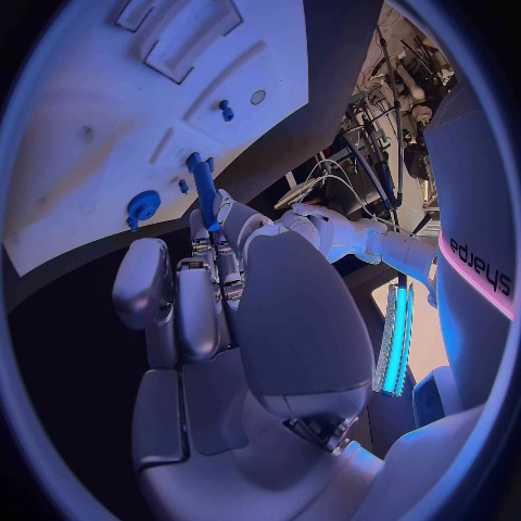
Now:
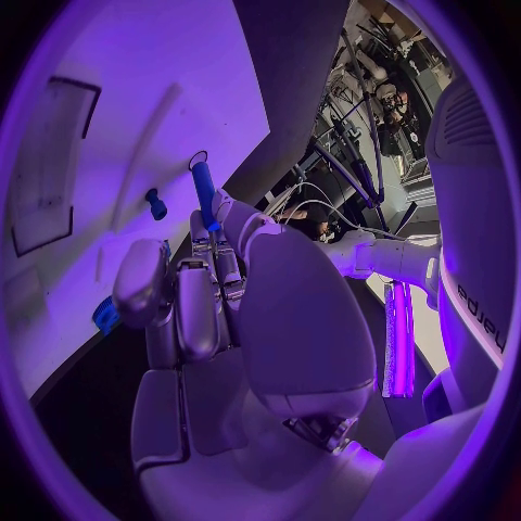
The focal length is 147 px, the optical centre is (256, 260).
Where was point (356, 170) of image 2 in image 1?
[379, 171]
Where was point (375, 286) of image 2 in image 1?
[378, 297]
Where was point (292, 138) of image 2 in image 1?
[324, 118]
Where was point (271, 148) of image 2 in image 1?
[306, 119]
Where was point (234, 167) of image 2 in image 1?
[276, 121]
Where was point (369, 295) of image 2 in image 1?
[373, 308]
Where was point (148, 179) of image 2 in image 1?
[226, 92]
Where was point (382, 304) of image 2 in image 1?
[384, 320]
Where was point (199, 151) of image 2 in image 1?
[260, 91]
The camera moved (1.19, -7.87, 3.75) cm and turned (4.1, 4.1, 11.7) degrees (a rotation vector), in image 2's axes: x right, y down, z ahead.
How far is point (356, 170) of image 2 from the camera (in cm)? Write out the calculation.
In image 1: (379, 171)
Lens distortion: too large to triangulate
Depth ≈ 53.3 cm
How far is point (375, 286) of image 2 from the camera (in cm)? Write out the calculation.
In image 1: (378, 297)
Lens distortion: too large to triangulate
Depth ≈ 179.7 cm
